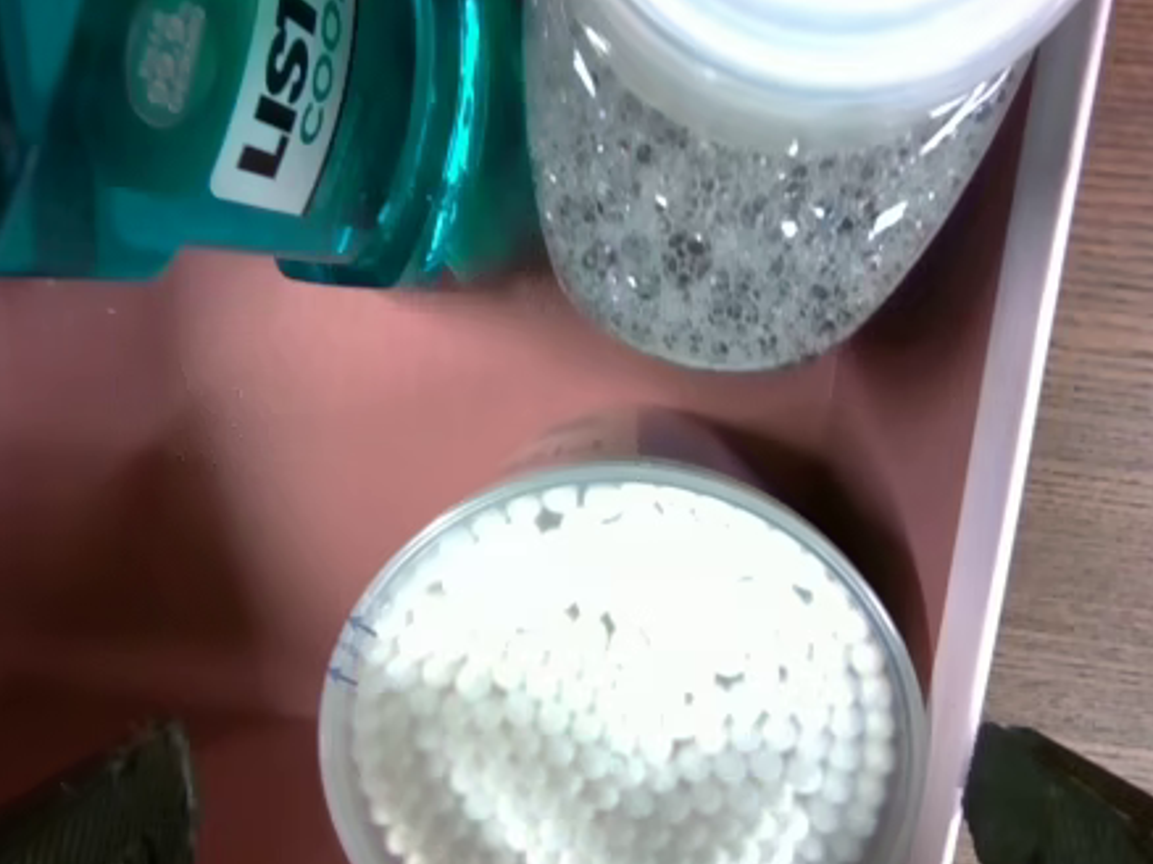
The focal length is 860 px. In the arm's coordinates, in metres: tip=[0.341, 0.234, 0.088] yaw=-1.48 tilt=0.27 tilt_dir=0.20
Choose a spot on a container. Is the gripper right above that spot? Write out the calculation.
Container: pixel (585, 462)
Going straight down, the gripper lands at: (606, 681)
Offset right in the image ≈ -0.003 m
Offset up in the image ≈ 0.030 m
Image right, in the arm's axes = (cos(yaw), sin(yaw)) = (cos(-1.48), sin(-1.48)) = (0.091, -0.996)
Image up, in the arm's axes = (-sin(yaw), cos(yaw)) = (0.996, 0.091)
Move = offset right × image right + offset up × image up = -0.003 × (0.091, -0.996) + 0.030 × (0.996, 0.091) = (0.030, 0.006) m
New position = tip + move = (0.341, 0.234) + (0.030, 0.006) = (0.371, 0.240) m
Length of the move = √(0.030² + 0.006²) = 0.031 m
Lined up (within 0.02 m)? 0.031 ≥ 0.02, so no
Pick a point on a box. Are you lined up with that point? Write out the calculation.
Box: pixel (111, 475)
Going straight down, the gripper lands at: (606, 681)
Offset right in the image ≈ -0.119 m
Offset up in the image ≈ 0.011 m
Image right, in the arm's axes = (cos(yaw), sin(yaw)) = (cos(-1.48), sin(-1.48)) = (0.091, -0.996)
Image up, in the arm's axes = (-sin(yaw), cos(yaw)) = (0.996, 0.091)
Move = offset right × image right + offset up × image up = -0.119 × (0.091, -0.996) + 0.011 × (0.996, 0.091) = (0.000, 0.120) m
New position = tip + move = (0.341, 0.234) + (0.000, 0.120) = (0.341, 0.354) m
Length of the move = √(0.000² + 0.120²) = 0.120 m
Lined up (within 0.02 m)? 0.120 ≥ 0.02, so no
